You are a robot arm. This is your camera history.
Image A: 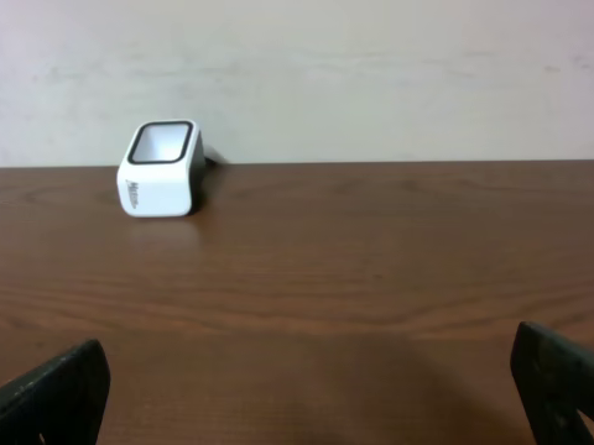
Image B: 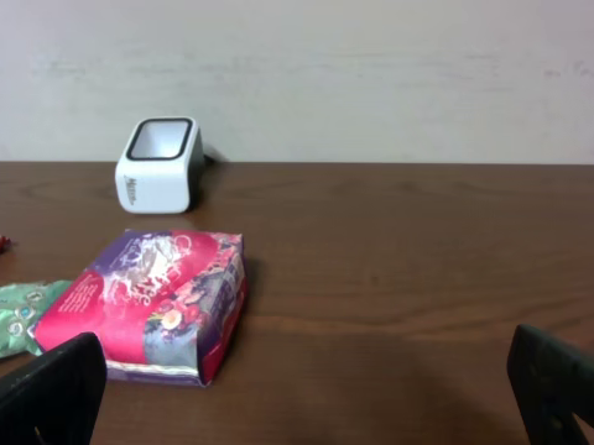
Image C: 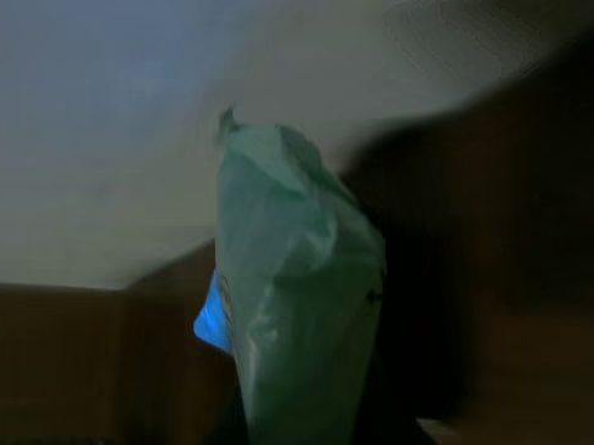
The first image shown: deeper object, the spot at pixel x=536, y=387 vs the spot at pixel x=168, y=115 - The spot at pixel x=168, y=115.
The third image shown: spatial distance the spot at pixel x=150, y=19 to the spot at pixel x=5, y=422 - 34.3 inches.
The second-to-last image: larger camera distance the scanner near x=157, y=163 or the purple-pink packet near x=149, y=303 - The scanner.
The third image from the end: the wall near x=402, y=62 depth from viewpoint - 20.6 inches.
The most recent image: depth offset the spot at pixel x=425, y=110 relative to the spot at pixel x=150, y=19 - 2.4 inches.
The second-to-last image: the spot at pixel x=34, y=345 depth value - 11.4 inches.
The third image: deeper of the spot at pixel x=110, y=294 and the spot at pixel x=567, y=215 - The spot at pixel x=110, y=294.
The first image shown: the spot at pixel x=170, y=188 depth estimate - 18.5 inches.
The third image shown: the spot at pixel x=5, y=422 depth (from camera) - 28.8 inches.
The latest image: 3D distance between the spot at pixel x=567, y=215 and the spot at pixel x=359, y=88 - 4.3 inches.
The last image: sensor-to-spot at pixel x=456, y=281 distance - 8.2 inches.
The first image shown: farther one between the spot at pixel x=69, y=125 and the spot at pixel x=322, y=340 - The spot at pixel x=69, y=125.
